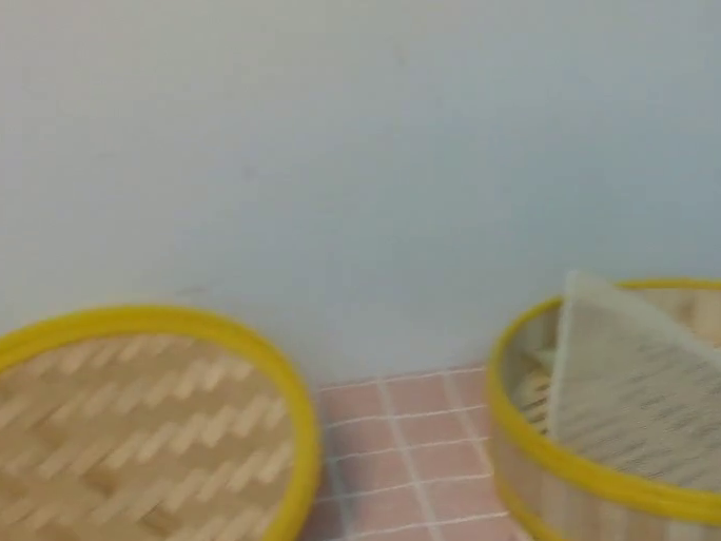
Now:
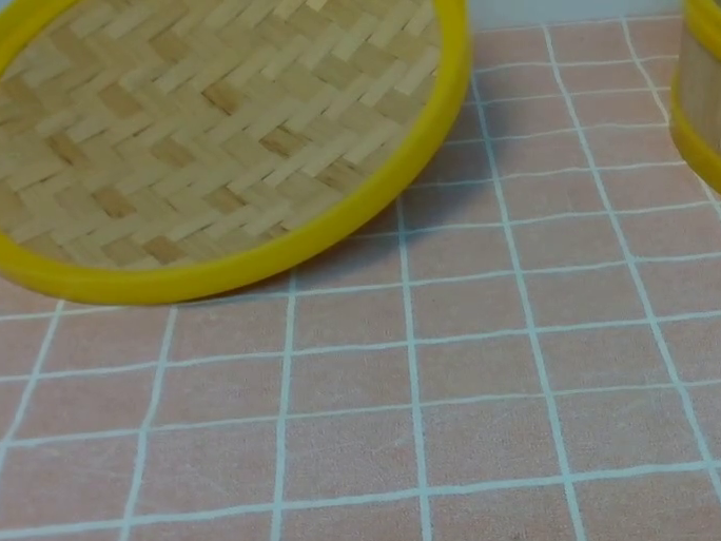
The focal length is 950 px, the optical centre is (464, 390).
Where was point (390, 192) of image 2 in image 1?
out of view
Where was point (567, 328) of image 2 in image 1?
out of view
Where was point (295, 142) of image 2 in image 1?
[170, 523]
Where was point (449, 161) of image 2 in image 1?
[310, 521]
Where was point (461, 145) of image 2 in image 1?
[319, 503]
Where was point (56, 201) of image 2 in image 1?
out of view
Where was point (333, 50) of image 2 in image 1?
[206, 431]
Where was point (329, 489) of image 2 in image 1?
out of view
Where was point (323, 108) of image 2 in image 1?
[198, 487]
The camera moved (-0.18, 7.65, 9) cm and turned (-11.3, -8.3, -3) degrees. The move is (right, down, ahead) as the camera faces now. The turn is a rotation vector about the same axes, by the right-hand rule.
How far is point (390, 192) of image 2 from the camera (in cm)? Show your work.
Same point in image 1: out of view, so can't triangulate
Estimated depth ≈ 39.4 cm
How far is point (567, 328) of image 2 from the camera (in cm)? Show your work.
Same point in image 1: out of view, so can't triangulate
Estimated depth ≈ 37.2 cm
